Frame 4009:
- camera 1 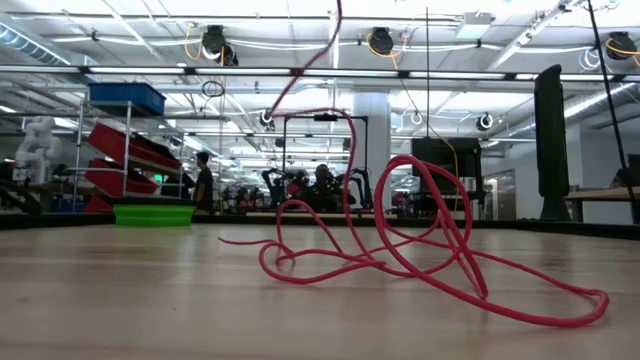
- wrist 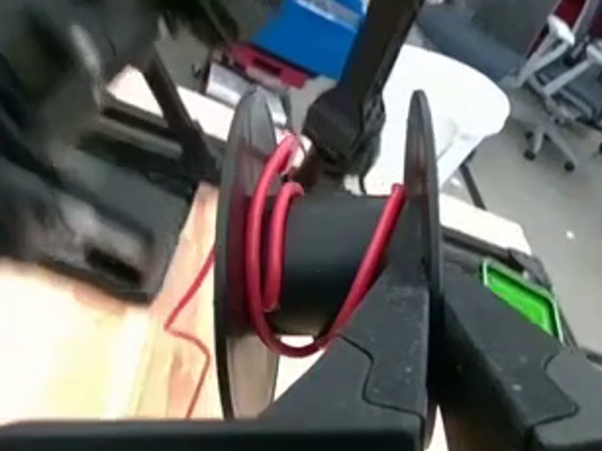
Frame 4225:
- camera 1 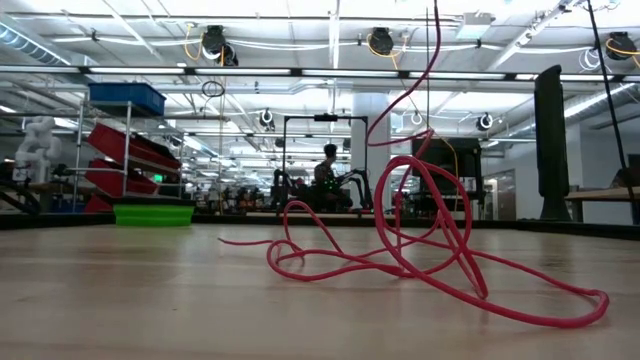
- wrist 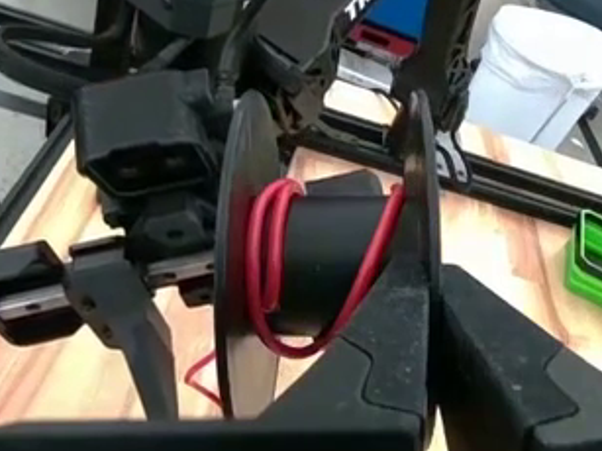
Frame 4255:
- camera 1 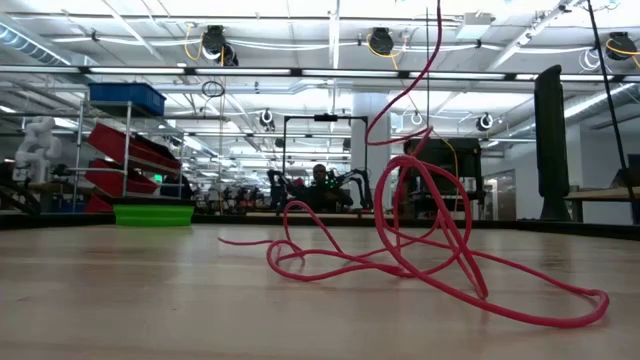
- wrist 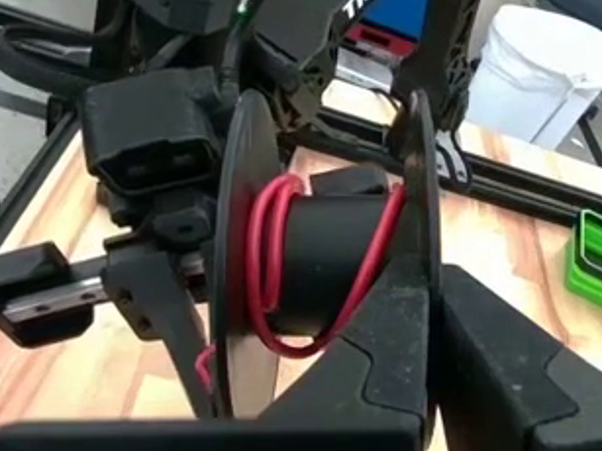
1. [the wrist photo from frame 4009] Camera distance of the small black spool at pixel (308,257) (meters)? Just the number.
0.127
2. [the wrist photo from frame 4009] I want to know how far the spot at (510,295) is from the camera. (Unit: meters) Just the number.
0.790
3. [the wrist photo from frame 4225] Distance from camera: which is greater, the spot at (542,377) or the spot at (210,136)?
spot at (210,136)
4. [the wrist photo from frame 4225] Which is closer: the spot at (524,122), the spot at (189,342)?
spot at (189,342)
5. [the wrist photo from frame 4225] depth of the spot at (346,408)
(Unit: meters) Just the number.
0.061
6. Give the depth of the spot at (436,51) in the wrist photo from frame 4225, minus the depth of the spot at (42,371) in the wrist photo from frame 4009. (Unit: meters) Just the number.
0.152
